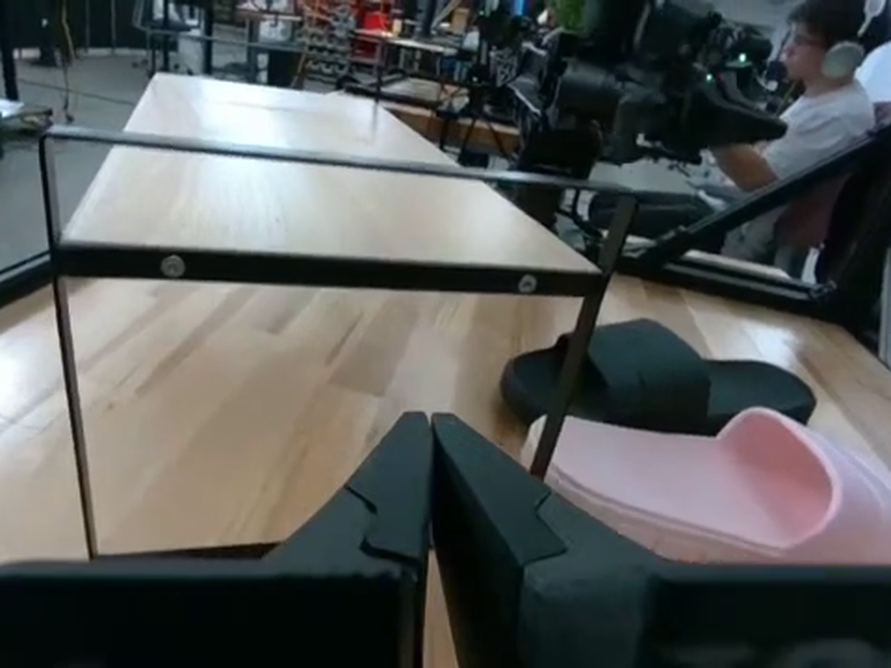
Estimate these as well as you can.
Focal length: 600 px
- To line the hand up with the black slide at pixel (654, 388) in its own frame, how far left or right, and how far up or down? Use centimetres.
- Right by 16.3 cm; down by 10.7 cm
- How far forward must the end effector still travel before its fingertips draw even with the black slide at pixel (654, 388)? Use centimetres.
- 25.7 cm
